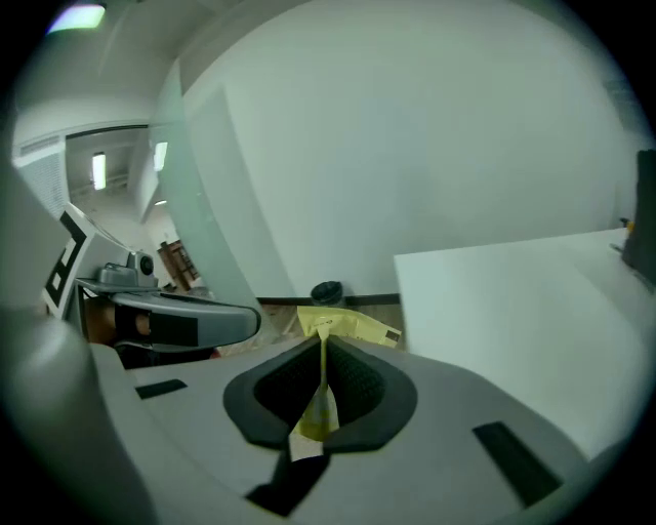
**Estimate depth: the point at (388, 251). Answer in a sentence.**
Relative to the camera, the point at (388, 251) sits at a depth of 1.023 metres.

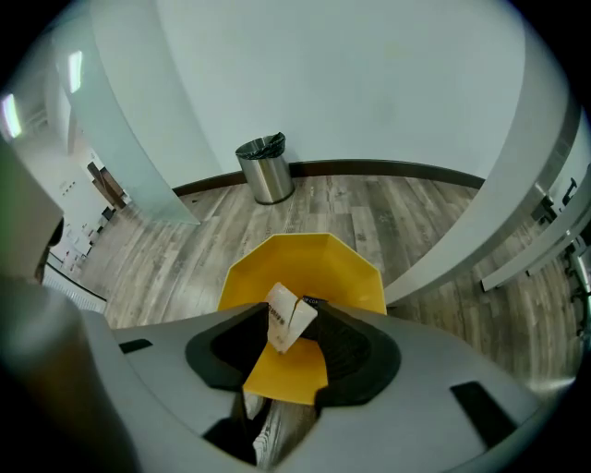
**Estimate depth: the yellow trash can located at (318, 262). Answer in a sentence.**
Relative to the camera, the yellow trash can located at (318, 262) sits at a depth of 0.264 metres.

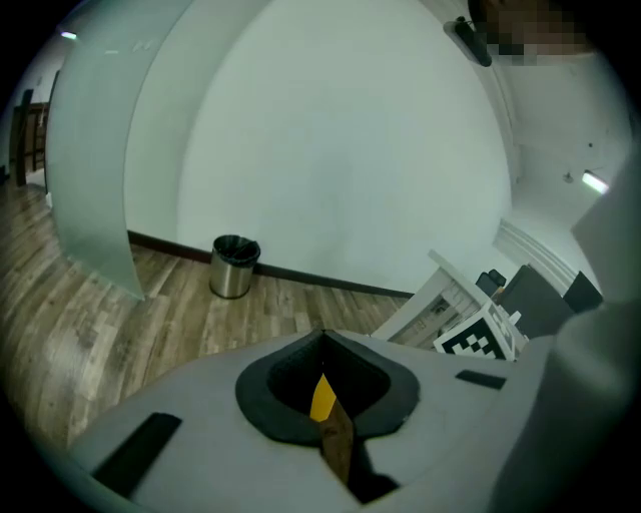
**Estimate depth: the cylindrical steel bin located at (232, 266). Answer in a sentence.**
Relative to the camera, the cylindrical steel bin located at (232, 266) sits at a depth of 0.672 metres.

